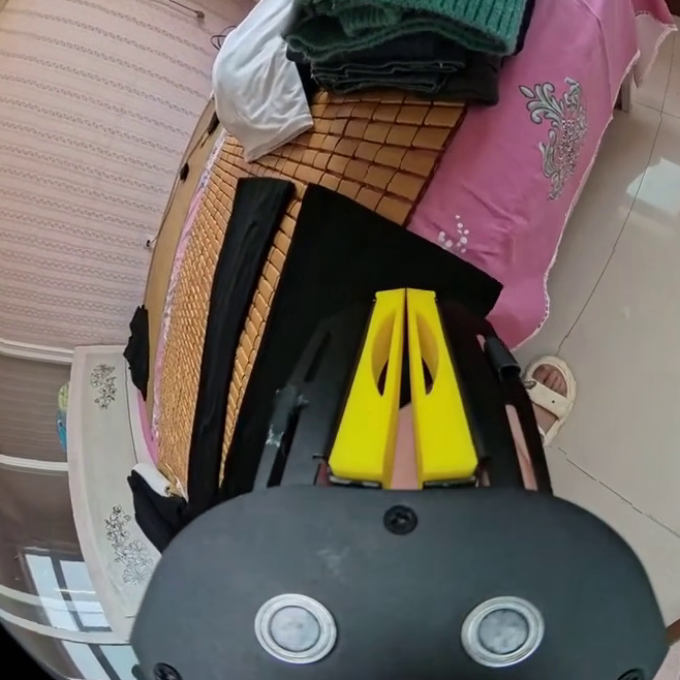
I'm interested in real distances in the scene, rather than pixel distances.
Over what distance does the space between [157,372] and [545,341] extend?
144.7cm

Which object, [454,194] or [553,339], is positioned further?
[553,339]

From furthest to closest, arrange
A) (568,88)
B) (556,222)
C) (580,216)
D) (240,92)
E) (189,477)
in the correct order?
1. (189,477)
2. (580,216)
3. (240,92)
4. (556,222)
5. (568,88)

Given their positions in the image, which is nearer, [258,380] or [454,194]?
[454,194]

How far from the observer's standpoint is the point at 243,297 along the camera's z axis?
448 millimetres

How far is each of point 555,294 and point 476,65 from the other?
55.7 centimetres

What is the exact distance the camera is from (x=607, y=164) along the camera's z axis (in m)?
0.39

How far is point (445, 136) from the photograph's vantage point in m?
0.19

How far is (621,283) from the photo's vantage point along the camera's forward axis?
0.41 meters

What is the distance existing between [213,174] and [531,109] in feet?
2.82

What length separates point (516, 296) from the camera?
262 millimetres

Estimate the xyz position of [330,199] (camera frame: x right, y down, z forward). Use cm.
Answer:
(-1.5, -14.6, 28.5)

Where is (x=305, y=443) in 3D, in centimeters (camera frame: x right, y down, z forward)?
(-0.9, 2.5, 7.0)

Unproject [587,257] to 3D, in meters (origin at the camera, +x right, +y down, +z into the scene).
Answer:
(0.535, -0.164, 0.460)

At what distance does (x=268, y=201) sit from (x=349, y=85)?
0.688ft

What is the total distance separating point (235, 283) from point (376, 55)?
398mm

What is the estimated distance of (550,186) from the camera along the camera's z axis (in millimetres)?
200

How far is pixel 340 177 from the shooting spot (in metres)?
0.29

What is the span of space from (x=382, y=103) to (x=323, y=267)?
0.19 m

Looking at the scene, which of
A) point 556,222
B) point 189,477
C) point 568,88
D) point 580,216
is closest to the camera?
point 568,88

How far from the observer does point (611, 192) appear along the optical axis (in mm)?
398

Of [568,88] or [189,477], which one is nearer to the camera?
[568,88]

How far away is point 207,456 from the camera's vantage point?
601 mm
